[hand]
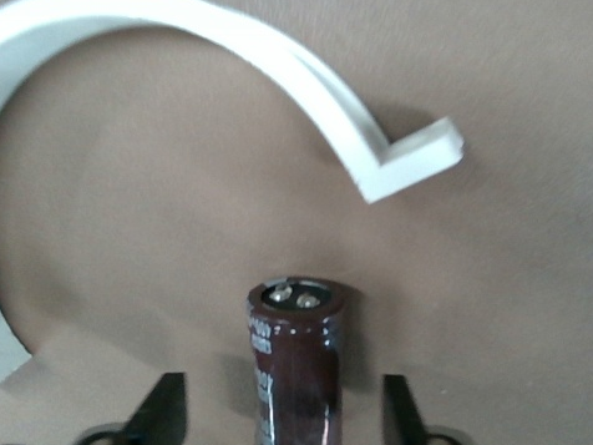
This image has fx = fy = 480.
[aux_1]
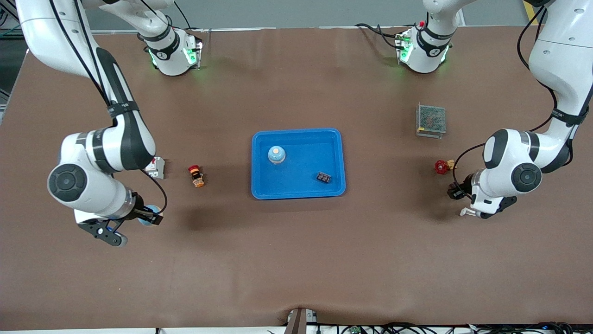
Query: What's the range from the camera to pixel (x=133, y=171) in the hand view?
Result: 15.9 centimetres
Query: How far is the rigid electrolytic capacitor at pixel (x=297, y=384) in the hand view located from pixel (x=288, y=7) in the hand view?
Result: 10.7 centimetres
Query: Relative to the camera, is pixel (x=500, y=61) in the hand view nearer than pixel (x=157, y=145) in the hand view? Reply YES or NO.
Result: YES
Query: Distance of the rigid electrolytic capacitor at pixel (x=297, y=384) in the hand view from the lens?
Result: 13.8 centimetres
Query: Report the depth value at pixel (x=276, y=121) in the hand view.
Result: 14.5 centimetres
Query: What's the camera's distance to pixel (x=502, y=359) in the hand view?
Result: 15.3 centimetres
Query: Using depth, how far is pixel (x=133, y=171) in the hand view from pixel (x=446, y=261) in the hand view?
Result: 10.4 centimetres
